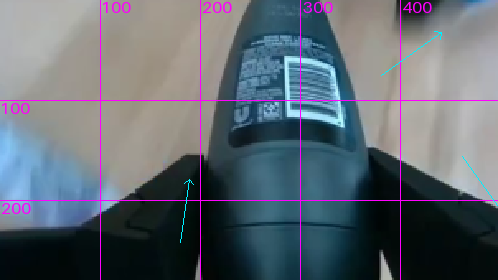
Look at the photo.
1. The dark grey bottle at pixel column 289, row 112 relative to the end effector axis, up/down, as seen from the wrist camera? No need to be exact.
2 centimeters up
